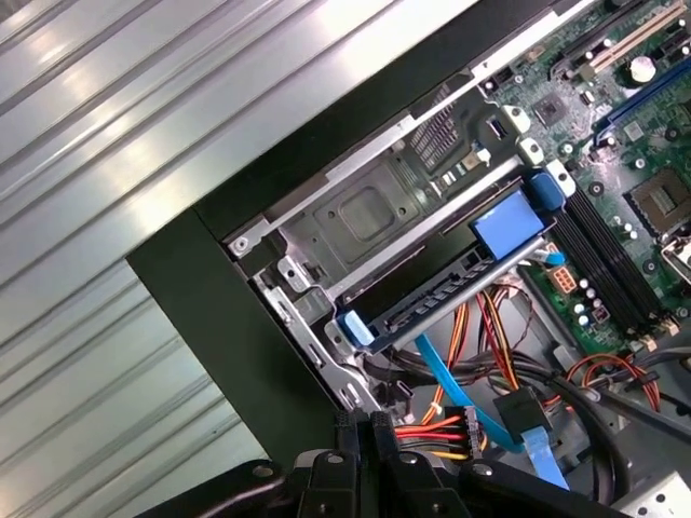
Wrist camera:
how far past the point at (238, 234) is the point at (356, 176), depth-wise
Answer:
0.165 meters
Is the point at (271, 416) more remote from the camera than the point at (66, 85)? Reply YES or NO.
Answer:
NO
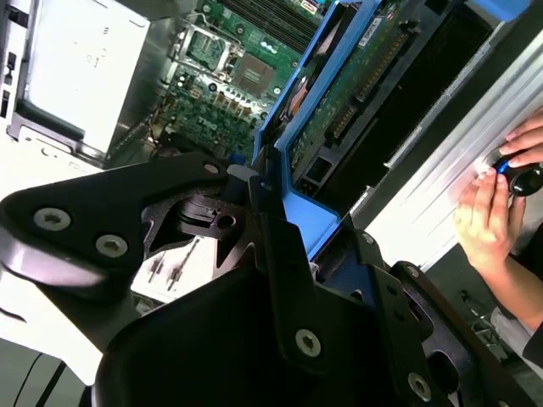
how far past the point at (96, 236) is the point at (229, 246), depth-wise
Answer:
0.044 meters
Is the point at (498, 137) more remote from the camera than the point at (127, 59)? Reply YES or NO.
Answer:
YES
